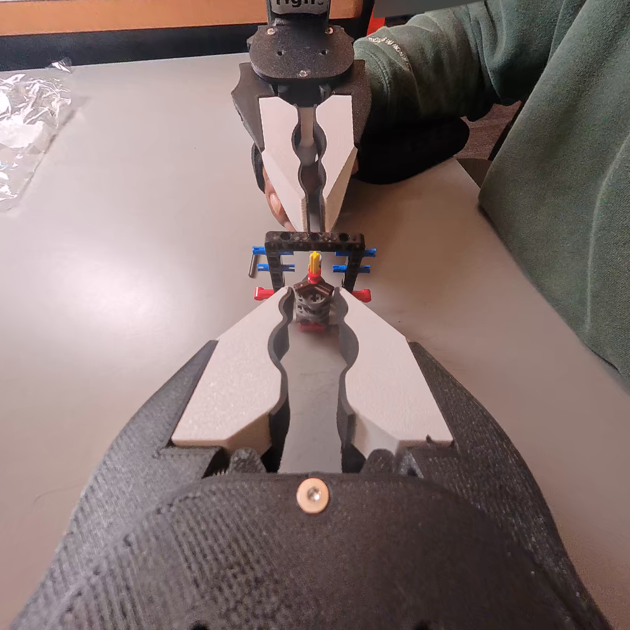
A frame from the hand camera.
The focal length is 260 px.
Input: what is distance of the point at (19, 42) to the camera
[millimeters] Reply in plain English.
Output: Its depth is about 388 mm.
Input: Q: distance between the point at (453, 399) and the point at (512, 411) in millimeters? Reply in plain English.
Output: That's roughly 163 mm.
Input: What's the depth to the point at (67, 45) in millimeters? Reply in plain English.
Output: Maybe 404 mm.
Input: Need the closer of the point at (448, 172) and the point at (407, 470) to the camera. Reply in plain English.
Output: The point at (407, 470), I think.
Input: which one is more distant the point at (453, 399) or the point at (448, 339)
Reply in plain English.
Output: I'd go with the point at (448, 339).
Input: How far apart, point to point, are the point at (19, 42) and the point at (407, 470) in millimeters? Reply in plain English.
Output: That's roughly 711 mm.
